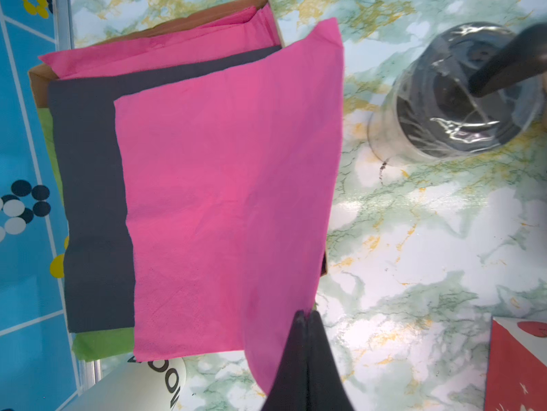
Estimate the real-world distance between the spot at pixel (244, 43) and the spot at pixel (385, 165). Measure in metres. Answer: 0.161 metres
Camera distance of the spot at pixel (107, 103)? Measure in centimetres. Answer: 20.5 centimetres
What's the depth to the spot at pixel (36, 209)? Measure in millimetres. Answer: 316 millimetres
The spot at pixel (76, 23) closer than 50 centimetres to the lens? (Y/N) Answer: Y
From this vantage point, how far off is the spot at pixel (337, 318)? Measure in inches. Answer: 9.3 inches
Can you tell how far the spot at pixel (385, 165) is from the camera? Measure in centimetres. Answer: 21.1 centimetres
